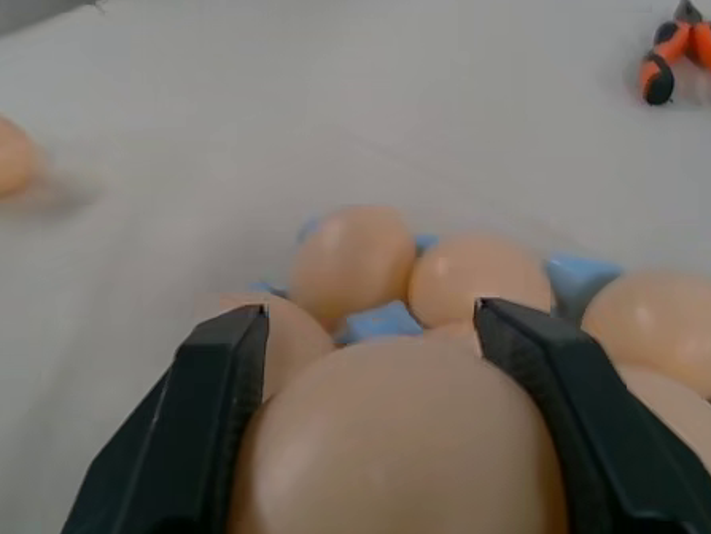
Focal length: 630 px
### Of the egg located at (395, 515) and pixel (66, 186), is the latter farther from the camera?
yes

### From the camera's point of view, which is nearer: pixel (234, 382) or pixel (107, 175)?
Pixel (234, 382) is nearer the lens.

### Estimate the distance between the camera and pixel (449, 442).
Pixel (449, 442) sits about 2.6 inches away.

### What distance is pixel (624, 67) from the camera at?
Maybe 16.4 inches.

### How far does the camera sit from pixel (212, 358)?
The camera is 2.9 inches from pixel (212, 358).

### Camera-to-pixel (341, 464) range?
Looks like 2.6 inches.

